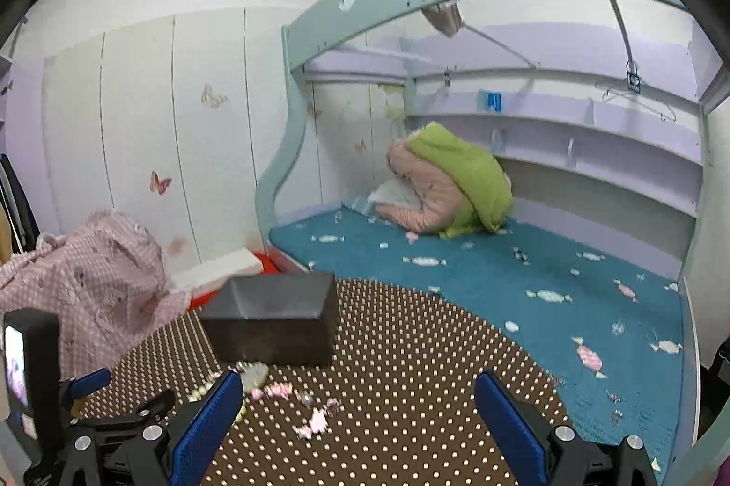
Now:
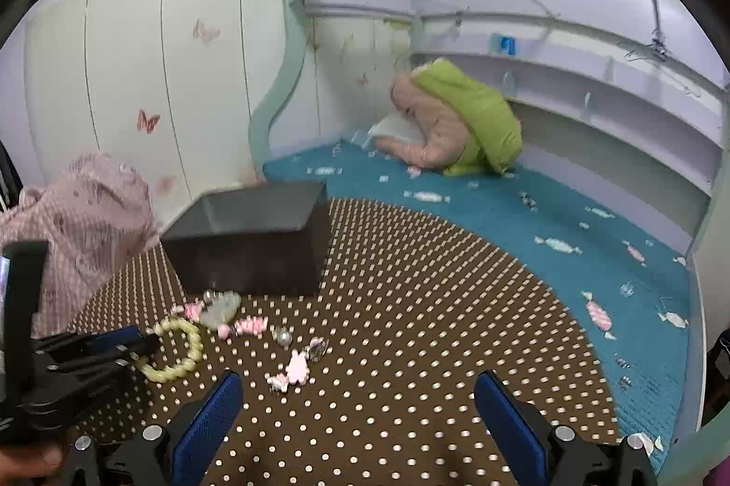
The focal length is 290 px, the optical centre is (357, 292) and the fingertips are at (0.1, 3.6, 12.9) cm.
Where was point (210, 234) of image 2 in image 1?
[241, 317]
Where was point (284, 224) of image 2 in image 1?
[304, 312]
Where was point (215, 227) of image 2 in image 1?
[244, 311]
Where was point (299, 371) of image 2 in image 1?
[320, 424]
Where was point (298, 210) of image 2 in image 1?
[314, 299]
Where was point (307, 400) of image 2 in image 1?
[327, 444]
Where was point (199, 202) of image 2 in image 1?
[227, 284]
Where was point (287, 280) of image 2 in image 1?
[306, 351]
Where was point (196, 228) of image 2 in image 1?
[227, 310]
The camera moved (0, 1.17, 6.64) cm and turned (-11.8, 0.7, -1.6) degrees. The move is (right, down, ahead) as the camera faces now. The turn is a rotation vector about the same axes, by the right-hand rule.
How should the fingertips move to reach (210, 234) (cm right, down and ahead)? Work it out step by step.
Match in image 1: (241, 317)
Lens distortion: too large to triangulate
Depth ≈ 20.5 cm
Right of the camera ≈ -11.6 cm
Down from the camera ≈ -4.6 cm
Offset = (right, down, depth) - fingertips = (-11.6, -4.6, 20.5) - (0.1, 3.6, 12.9) = (-11.7, -8.2, 7.6) cm
Between the fingers? no
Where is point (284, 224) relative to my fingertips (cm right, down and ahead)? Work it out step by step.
Match in image 1: (304, 312)
Lens distortion: too large to triangulate
Depth ≈ 20.4 cm
Right of the camera ≈ -5.3 cm
Down from the camera ≈ -5.0 cm
Offset = (right, down, depth) - fingertips = (-5.3, -5.0, 20.4) - (0.1, 3.6, 12.9) = (-5.4, -8.6, 7.5) cm
Between the fingers? no
